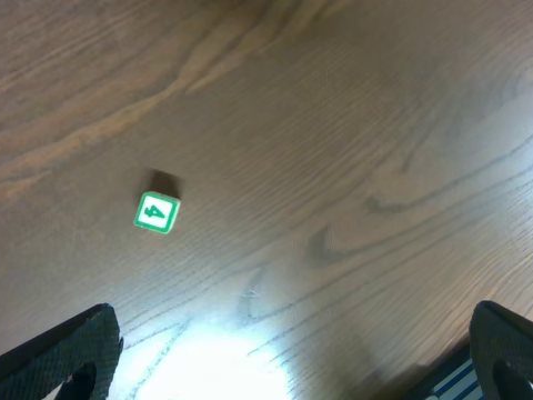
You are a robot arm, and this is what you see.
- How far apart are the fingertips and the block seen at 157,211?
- 0.241 metres
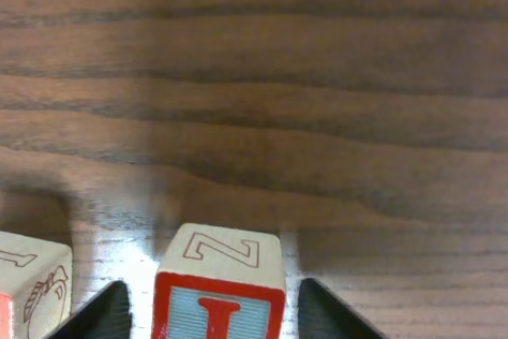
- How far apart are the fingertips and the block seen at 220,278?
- 0.022 metres
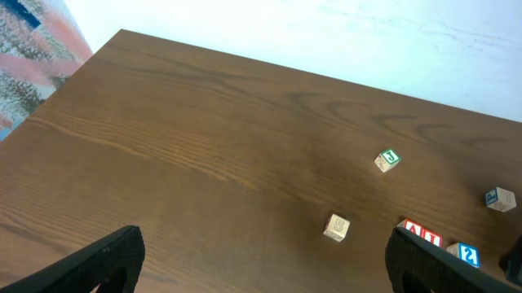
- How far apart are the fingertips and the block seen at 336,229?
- 0.363 metres
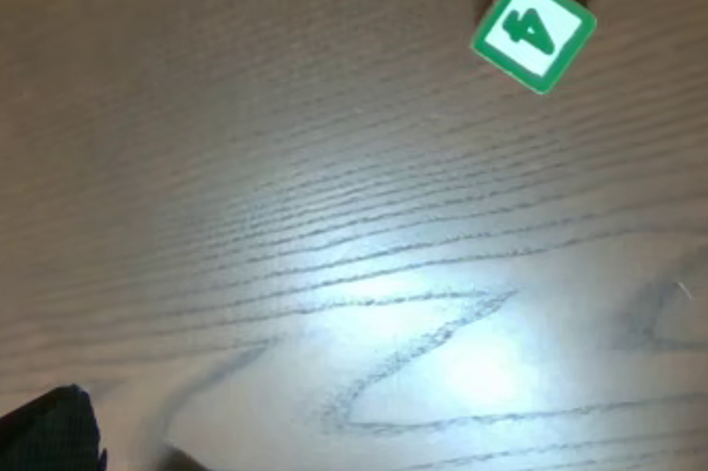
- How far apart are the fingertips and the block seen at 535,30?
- 0.150 metres
